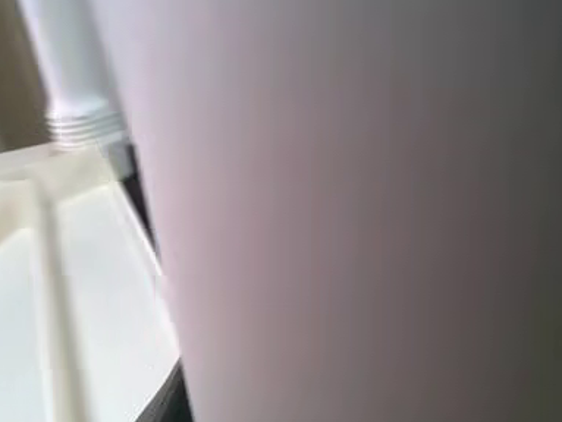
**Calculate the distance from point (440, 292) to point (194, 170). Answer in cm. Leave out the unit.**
2.3

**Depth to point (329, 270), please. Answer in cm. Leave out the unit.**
4.9

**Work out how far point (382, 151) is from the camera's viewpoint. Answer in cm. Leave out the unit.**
4.4

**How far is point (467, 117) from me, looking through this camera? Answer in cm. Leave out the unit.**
4.2

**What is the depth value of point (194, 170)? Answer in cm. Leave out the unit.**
5.2

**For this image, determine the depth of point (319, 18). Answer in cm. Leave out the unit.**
4.3

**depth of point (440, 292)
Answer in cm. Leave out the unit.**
4.7

